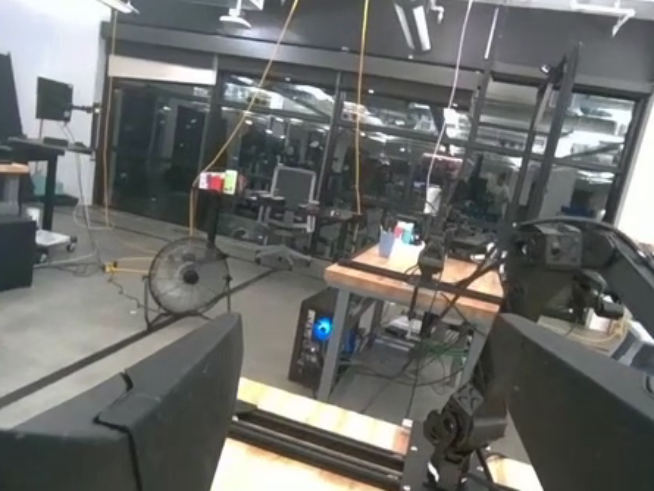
Prompt: What depth does the camera see pixel (232, 266) at? Answer in a sentence.
Response: I'd estimate 476 centimetres.

Prompt: Which one is more in the foreground, pixel (616, 21) or pixel (419, 15)? Answer in a sentence.
Response: Pixel (419, 15) is in front.

Prompt: Work out how far pixel (412, 163) is from the camera's viewpoint. Answer in a sentence.
Response: It's roughly 478 centimetres from the lens.

Prompt: Can you tell if pixel (334, 28) is more than 260 centimetres away from the camera?
Response: yes

Prompt: Pick the farther one: pixel (429, 378) or pixel (190, 310). Answer in a sentence.
Response: Pixel (190, 310) is farther.

